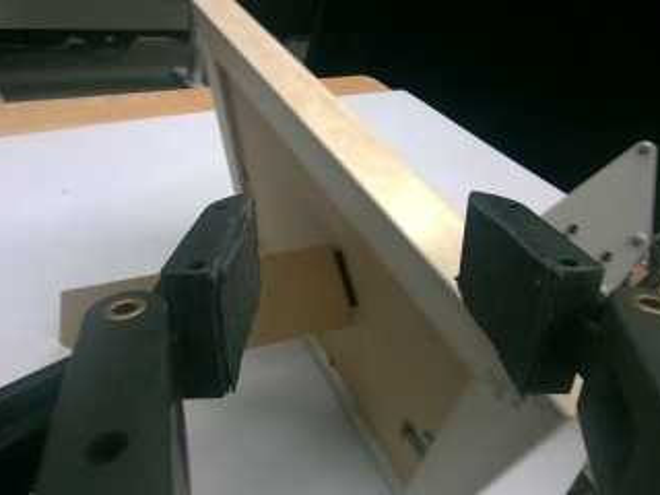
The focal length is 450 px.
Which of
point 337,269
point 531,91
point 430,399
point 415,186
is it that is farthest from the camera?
point 531,91

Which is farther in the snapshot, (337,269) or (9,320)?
(9,320)

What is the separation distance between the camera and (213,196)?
0.420 metres

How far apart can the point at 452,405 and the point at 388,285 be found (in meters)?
0.047

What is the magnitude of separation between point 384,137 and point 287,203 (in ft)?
1.342

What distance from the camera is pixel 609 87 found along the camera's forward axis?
0.882 m

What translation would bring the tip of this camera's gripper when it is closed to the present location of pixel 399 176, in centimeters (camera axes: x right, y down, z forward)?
(1.6, -1.8, 3.5)

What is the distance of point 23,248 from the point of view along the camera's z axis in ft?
1.052

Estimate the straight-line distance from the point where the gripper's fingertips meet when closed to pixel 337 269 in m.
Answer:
0.089

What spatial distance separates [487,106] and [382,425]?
1.036 metres

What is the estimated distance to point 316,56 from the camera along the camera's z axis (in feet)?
5.178

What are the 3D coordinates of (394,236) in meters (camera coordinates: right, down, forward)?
(0.019, -0.003, 0.131)

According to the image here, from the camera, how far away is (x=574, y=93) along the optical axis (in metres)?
0.934

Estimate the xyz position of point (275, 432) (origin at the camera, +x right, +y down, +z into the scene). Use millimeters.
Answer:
(-33, 111, 270)

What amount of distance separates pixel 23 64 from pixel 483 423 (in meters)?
2.141

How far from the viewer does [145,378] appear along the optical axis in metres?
0.061

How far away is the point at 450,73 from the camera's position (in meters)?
1.172

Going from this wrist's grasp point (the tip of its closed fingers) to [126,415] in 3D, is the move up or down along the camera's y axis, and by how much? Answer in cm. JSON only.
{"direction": "down", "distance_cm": 2.5}

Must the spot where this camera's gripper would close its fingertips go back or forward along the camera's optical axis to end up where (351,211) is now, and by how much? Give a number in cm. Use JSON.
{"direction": "forward", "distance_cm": 4.4}

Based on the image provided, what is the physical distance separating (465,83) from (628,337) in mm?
1199

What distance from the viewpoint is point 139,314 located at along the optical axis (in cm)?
7.4

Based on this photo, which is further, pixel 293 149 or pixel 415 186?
pixel 293 149

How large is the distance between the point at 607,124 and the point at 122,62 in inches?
74.10

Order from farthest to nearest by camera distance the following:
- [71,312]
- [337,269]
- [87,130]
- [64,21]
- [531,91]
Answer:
[64,21] > [531,91] > [87,130] > [71,312] > [337,269]

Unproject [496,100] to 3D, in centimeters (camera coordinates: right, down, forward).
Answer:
(40.3, -35.8, 108.0)

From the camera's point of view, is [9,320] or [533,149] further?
[533,149]

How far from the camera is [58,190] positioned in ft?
1.224
